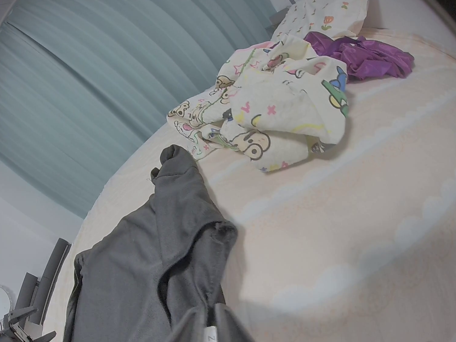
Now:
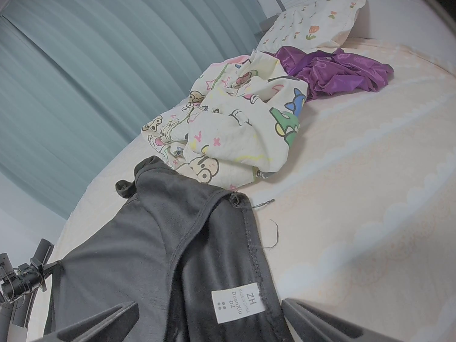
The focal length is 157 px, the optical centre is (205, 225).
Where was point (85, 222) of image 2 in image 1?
[103, 218]
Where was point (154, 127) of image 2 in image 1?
[181, 111]
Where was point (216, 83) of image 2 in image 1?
[244, 67]
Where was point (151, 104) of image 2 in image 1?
[164, 102]
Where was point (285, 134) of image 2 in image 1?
[341, 106]
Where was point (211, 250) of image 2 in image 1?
moved
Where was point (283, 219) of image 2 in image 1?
[350, 195]
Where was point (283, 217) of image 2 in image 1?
[350, 194]
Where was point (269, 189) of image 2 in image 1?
[325, 166]
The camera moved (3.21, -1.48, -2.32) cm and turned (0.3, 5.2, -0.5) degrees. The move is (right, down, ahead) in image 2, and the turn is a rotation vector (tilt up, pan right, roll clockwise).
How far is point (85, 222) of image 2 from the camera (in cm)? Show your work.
Same point in image 1: (103, 218)
Lens distortion: too large to triangulate
Depth by eye ≈ 51.1 cm
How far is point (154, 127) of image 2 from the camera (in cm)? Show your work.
Same point in image 1: (181, 111)
Lens distortion: too large to triangulate
Depth by eye ≈ 24.9 cm
